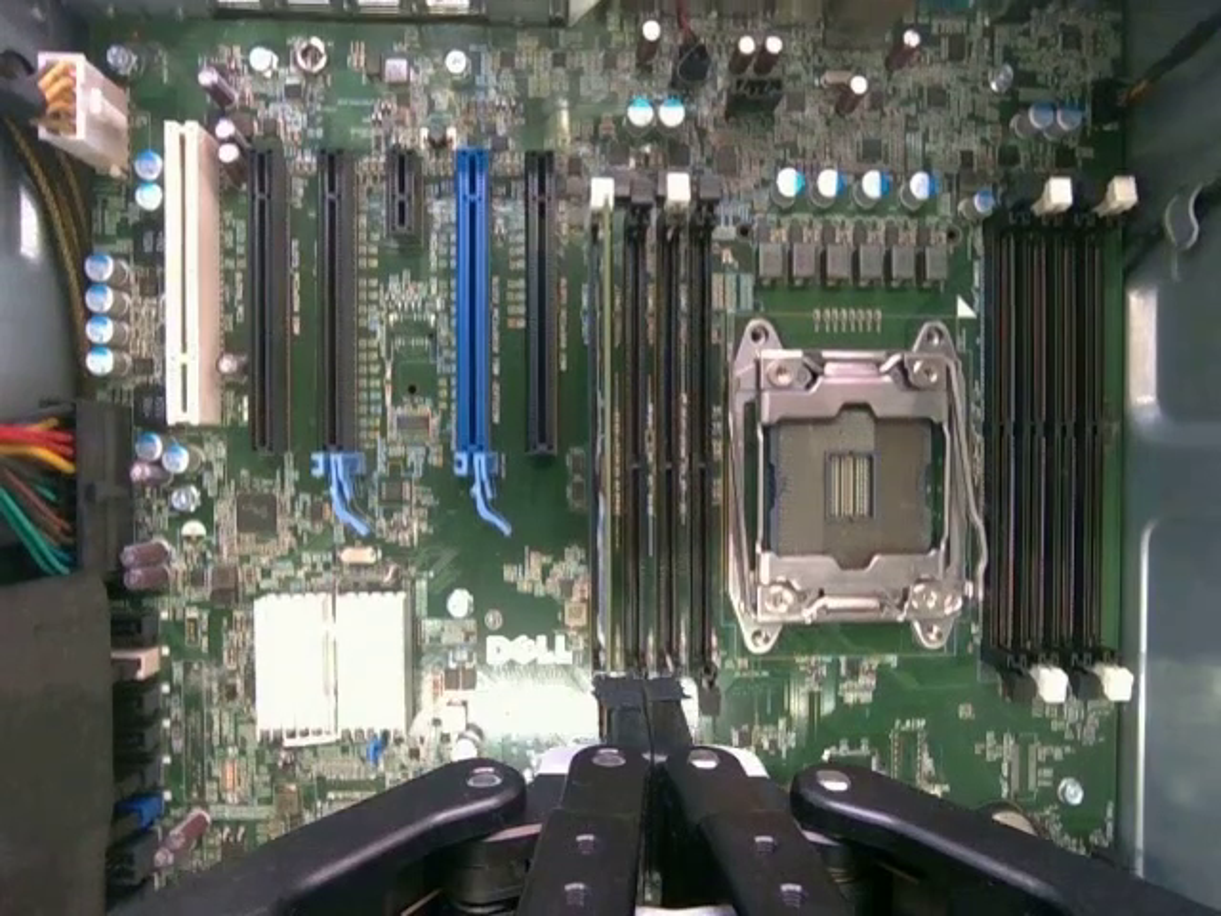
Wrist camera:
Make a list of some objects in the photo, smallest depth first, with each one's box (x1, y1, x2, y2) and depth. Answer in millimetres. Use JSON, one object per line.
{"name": "colored wire bundle", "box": [0, 418, 76, 574], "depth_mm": 195}
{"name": "white expansion slot", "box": [164, 120, 221, 426], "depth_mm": 213}
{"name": "cylindrical capacitor", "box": [198, 65, 238, 109], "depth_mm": 214}
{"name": "cylindrical capacitor", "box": [84, 252, 132, 288], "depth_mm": 217}
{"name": "cylindrical capacitor", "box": [84, 315, 130, 347], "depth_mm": 217}
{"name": "cylindrical capacitor", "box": [84, 284, 132, 317], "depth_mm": 217}
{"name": "cylindrical capacitor", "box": [86, 345, 132, 378], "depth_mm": 217}
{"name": "blue expansion slot", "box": [454, 147, 511, 536], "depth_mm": 219}
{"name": "cylindrical capacitor", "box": [727, 34, 757, 74], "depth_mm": 221}
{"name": "cylindrical capacitor", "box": [754, 34, 784, 76], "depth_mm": 221}
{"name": "black expansion slot", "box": [246, 147, 292, 452], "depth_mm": 222}
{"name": "cylindrical capacitor", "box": [120, 538, 174, 569], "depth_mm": 222}
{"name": "cylindrical capacitor", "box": [635, 19, 662, 67], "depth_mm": 223}
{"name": "black memory slot", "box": [317, 151, 359, 452], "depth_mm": 223}
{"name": "black expansion slot", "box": [525, 151, 559, 456], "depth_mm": 224}
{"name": "cylindrical capacitor", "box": [885, 27, 921, 73], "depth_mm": 224}
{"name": "cylindrical capacitor", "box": [834, 74, 868, 116], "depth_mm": 226}
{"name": "cylindrical capacitor", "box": [853, 170, 889, 210], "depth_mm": 227}
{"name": "cylindrical capacitor", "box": [1009, 101, 1055, 139], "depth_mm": 230}
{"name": "green computer motherboard", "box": [92, 8, 1122, 868], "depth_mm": 231}

